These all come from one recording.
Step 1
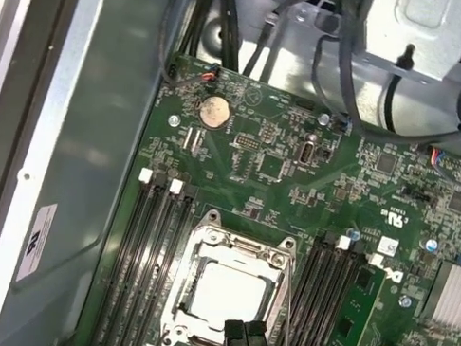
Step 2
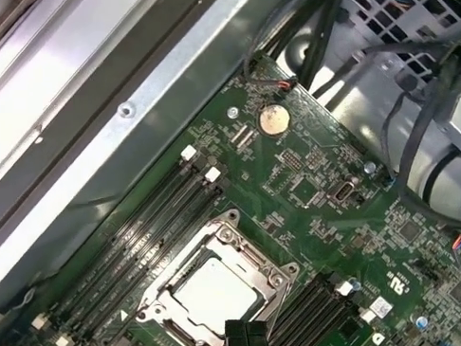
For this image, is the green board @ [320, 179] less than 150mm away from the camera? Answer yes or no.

No

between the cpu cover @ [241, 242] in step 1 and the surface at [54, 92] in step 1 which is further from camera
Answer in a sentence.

Depth comparison of the cpu cover @ [241, 242] in step 1 and the surface at [54, 92] in step 1: the farther is the cpu cover @ [241, 242] in step 1.

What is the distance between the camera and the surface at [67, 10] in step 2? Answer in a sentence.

The depth at the surface at [67, 10] in step 2 is 274mm.

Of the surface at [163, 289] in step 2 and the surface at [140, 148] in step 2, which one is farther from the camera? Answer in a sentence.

Between the surface at [140, 148] in step 2 and the surface at [163, 289] in step 2, the object deeper in the scene is the surface at [163, 289] in step 2.

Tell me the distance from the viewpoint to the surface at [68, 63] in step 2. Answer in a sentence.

From the look of it, the surface at [68, 63] in step 2 is 275mm from the camera.

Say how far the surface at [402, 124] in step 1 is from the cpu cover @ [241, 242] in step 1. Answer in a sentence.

The straight-line distance between the surface at [402, 124] in step 1 and the cpu cover @ [241, 242] in step 1 is 143mm.

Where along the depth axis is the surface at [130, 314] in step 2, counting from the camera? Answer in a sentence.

Relative to the camera, the surface at [130, 314] in step 2 sits at a depth of 254mm.

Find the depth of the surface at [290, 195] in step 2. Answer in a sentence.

The photo places the surface at [290, 195] in step 2 at a depth of 258mm.

